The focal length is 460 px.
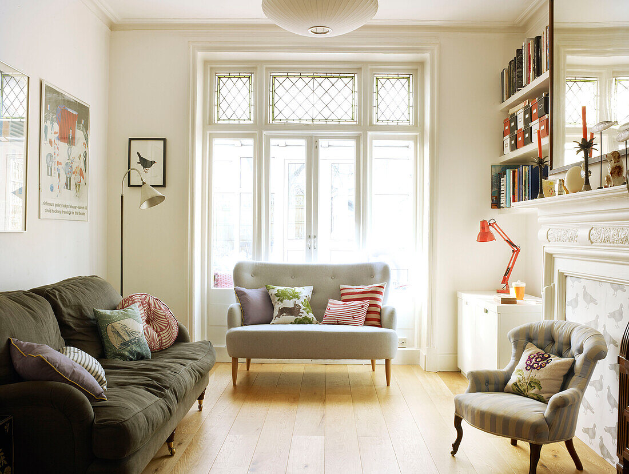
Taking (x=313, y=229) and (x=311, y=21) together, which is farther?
(x=313, y=229)

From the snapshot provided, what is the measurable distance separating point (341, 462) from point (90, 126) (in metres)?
3.23

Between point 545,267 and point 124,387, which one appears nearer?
point 124,387

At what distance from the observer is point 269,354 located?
11.6 ft

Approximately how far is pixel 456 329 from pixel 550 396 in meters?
1.79

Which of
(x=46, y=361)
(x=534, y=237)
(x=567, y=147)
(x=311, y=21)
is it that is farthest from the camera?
(x=534, y=237)

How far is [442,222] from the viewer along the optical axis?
4086 mm

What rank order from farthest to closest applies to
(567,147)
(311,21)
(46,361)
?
(567,147), (311,21), (46,361)

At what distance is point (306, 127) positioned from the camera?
4328 mm

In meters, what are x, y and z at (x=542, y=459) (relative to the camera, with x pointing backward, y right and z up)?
(-2.43, 1.21, -1.17)

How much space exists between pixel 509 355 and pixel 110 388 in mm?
2571

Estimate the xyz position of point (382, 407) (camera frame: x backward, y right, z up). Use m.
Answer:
(-3.17, 0.47, -1.17)

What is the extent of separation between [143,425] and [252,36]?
3.40 m

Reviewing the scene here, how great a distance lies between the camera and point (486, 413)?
7.25 ft

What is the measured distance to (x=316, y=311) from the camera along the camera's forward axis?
406 cm

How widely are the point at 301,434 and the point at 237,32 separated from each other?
3.38 metres

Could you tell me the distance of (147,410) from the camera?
204 centimetres

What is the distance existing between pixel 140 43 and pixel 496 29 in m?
3.18

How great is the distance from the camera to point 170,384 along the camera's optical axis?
2.36 meters

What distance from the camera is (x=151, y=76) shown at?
13.7ft

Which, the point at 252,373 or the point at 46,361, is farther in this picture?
the point at 252,373

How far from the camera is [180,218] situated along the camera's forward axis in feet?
13.6

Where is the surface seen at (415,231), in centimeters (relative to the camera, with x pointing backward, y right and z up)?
(-435, 96, 5)
